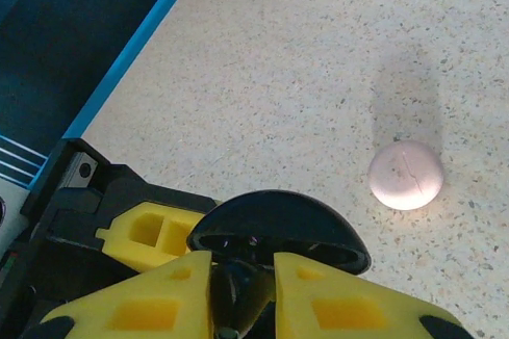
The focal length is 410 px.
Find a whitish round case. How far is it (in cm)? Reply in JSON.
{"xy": [406, 176], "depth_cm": 26.9}
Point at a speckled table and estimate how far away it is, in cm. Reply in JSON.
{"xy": [403, 4], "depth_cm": 37.2}
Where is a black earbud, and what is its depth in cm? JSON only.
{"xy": [247, 285], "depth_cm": 8.3}
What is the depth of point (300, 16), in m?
0.45
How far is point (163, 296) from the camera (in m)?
0.07
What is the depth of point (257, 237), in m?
0.10
